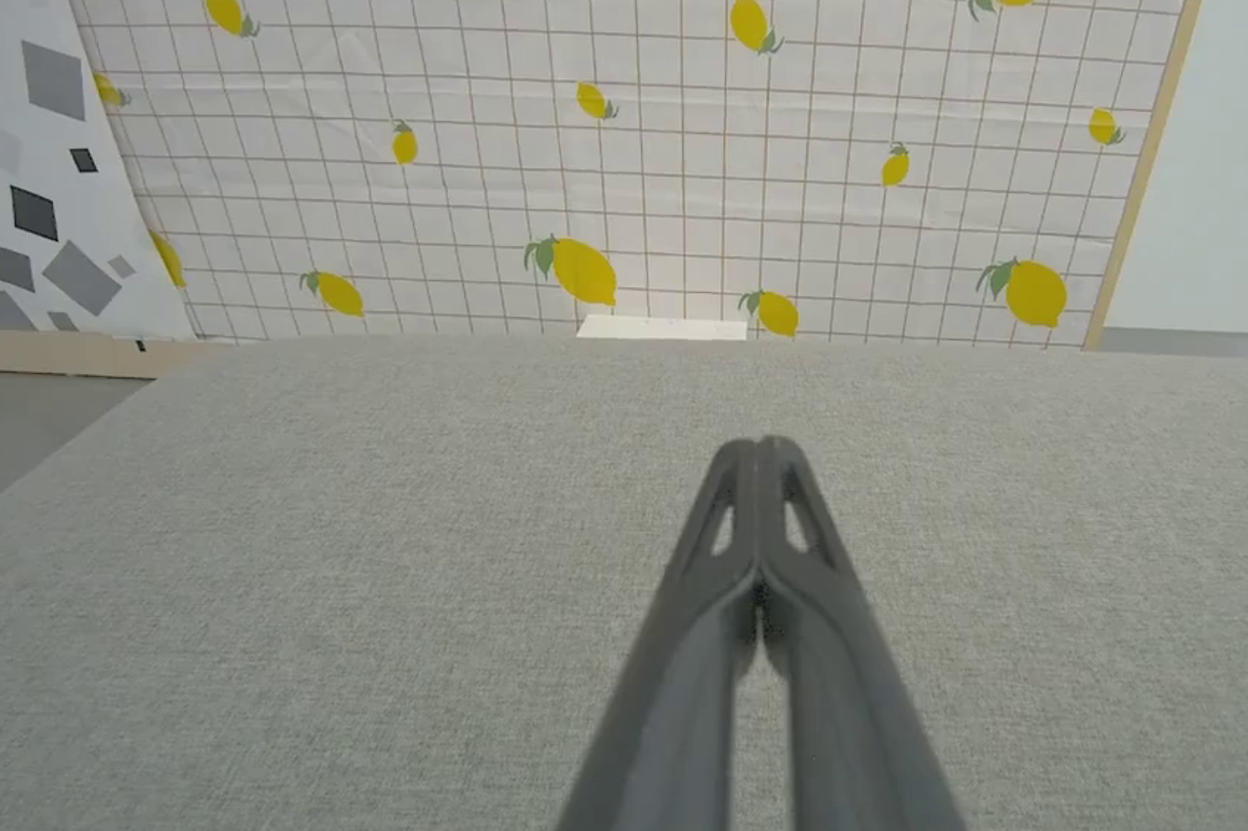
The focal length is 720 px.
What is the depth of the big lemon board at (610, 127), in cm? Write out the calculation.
Actual span ≈ 121.6 cm
Endpoints: (124, 127), (1155, 127)
Span in the image = 1155 - 124 = 1031 px
Depth = focal length · actual span / span in the image = 720 · 121.6 / 1031 = 84.9 cm
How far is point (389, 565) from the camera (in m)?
0.266
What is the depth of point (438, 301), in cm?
96.1
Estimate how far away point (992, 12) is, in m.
0.756
